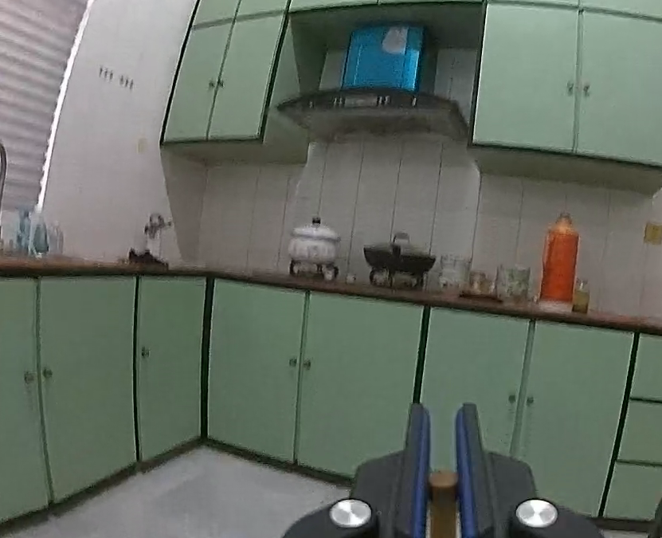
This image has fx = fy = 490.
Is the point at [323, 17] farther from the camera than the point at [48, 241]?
yes
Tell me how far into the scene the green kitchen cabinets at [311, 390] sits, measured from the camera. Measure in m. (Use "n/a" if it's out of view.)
1.84
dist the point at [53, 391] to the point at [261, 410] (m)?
0.89
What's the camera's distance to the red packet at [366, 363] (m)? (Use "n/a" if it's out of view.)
n/a
